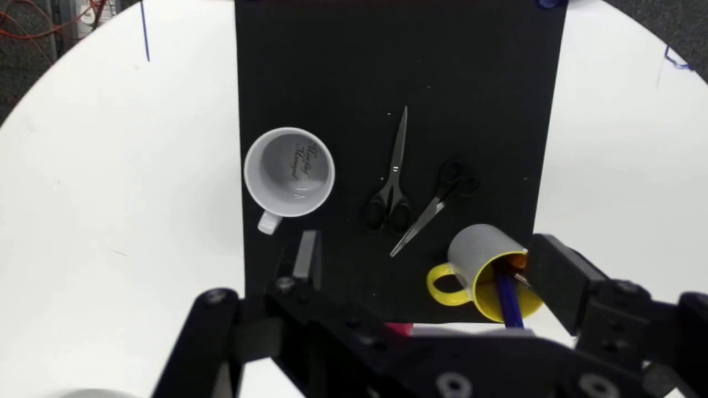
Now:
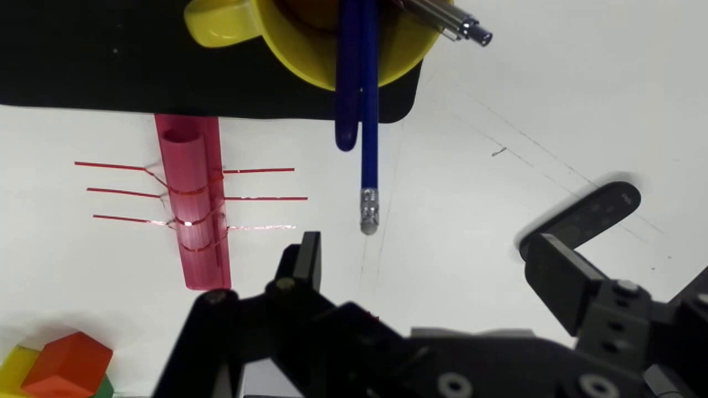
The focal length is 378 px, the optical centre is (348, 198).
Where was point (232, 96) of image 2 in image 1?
[424, 313]
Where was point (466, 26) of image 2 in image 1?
hidden
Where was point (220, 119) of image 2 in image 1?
[415, 324]
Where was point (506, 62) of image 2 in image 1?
hidden
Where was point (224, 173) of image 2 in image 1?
hidden
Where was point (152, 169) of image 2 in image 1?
hidden
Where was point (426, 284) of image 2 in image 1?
out of view
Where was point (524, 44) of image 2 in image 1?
hidden
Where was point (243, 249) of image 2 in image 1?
out of view
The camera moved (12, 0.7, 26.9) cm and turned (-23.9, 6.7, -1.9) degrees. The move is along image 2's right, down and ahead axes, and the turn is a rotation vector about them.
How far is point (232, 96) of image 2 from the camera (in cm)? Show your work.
In image 1: (424, 313)
Lens distortion: small
Corrected for the turn = (424, 313) rotated by (23.9, -6.7, 1.9) degrees = (375, 153)
Parallax in x = 375 - 232 = 143 px
Pixels from centre = 375 - 348 = 27 px
Depth = (focal length * move right - pixels from centre * move ahead) / parallax = (378 * 12 - 27 * 26.9) / 143 = (4536 - 726.3) / 143 = 3809.7 / 143 = 26.6 cm
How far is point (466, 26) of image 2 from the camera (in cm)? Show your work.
In image 1: hidden, so can't triangulate
Estimated depth ≈ 14.4 cm
